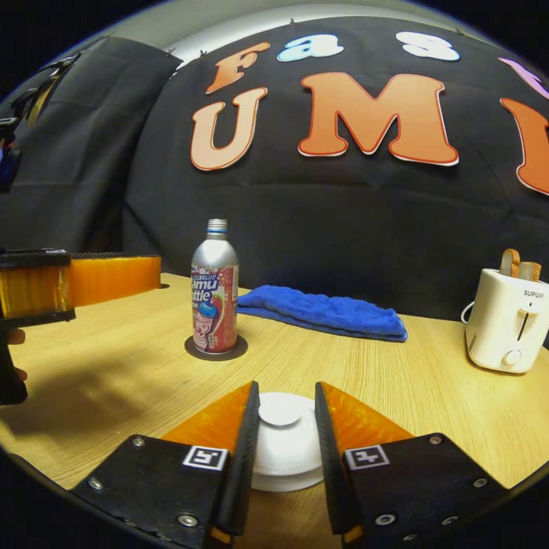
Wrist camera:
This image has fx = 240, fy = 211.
**Would a stick that only spans the distance from the camera to the white lid be long enough to touch the bottle at <216, 260> from the camera?**
no

**If a depth map placed the bottle at <216, 260> at the distance where the white lid really is, would the mapped distance for the bottle at <216, 260> be too low or too high?**
too low

**If the robot must leave behind whichever item appears nearer the top of the photo, which of the white lid or the bottle at <216, 260> does it take?**
the white lid

